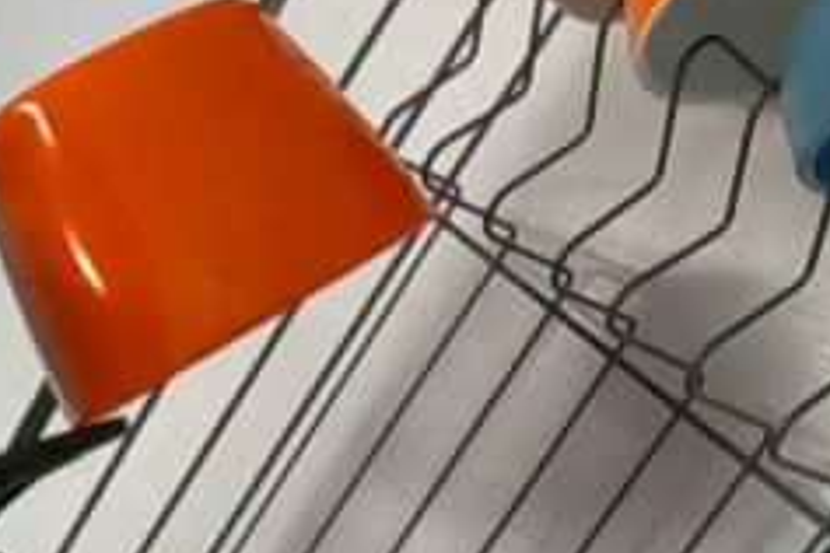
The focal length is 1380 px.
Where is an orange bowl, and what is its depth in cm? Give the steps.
Pixel: (190, 180)
Edge pixels: (12, 285), (338, 93)
Apparent span = √((338 - 12)² + (285 - 93)²) = 378 px
True span ≈ 9.4 cm
Depth = focal length × true span / apparent span = 1380 × 9.4 / 378 = 34.3 cm
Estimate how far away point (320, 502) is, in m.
0.53
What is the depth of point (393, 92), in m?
0.55
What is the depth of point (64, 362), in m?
0.34
